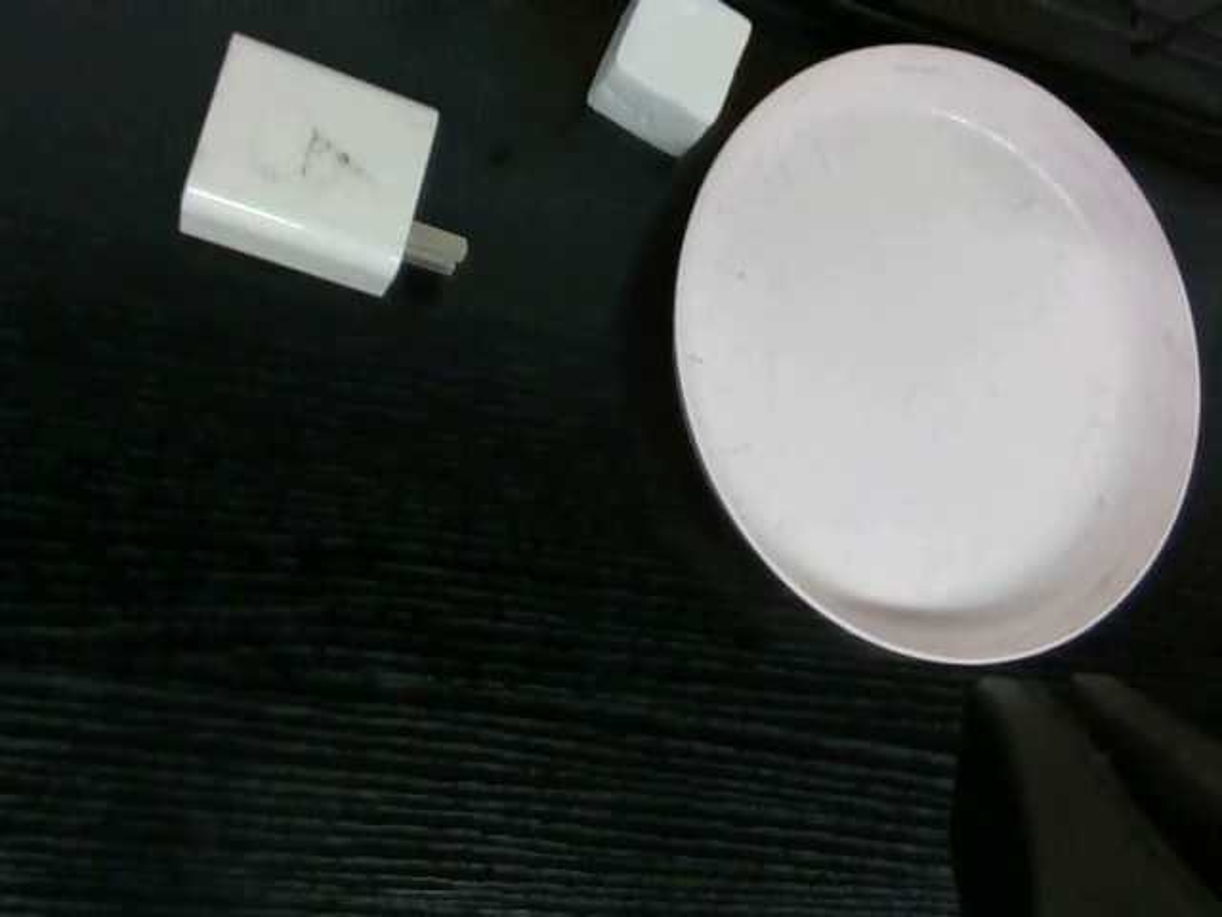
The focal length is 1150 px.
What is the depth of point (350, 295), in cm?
31.4
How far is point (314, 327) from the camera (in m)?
0.309
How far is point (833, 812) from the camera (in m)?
0.338
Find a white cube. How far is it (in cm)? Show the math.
Position in the image: (673, 58)
Opposite edges: (613, 40), (726, 92)
Size in pixels = √((726 − 613)² + (92 − 40)²) = 124 px
Real size ≈ 3.6 cm
Distance from the camera = focal length × real size ÷ size in pixels = 1150 × 3.6 ÷ 124 = 33.4 cm
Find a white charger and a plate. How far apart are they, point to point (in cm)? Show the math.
White charger: at (312, 157), depth ≈ 28.7 cm
Plate: at (936, 344), depth ≈ 37.8 cm
Offset in the image plane ≈ 18.5 cm
Depth offset = 37.8 − 28.7 = 9.1 cm
Distance = √(offset in the image plane² + depth offset²) = √(18.5² + 9.1²) = 20.6 cm
